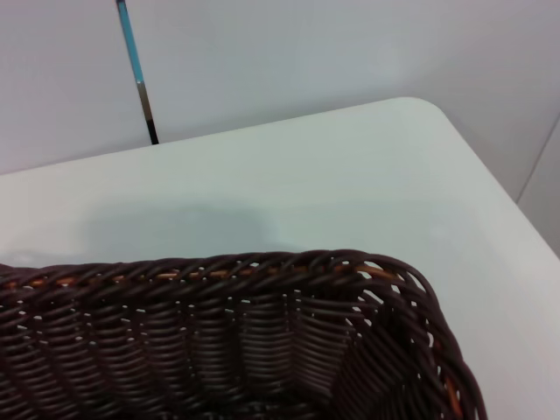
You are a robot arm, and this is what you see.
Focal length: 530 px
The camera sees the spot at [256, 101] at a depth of twenty-two inches.
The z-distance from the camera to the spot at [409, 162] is nineteen inches.
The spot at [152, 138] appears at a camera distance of twenty-two inches.
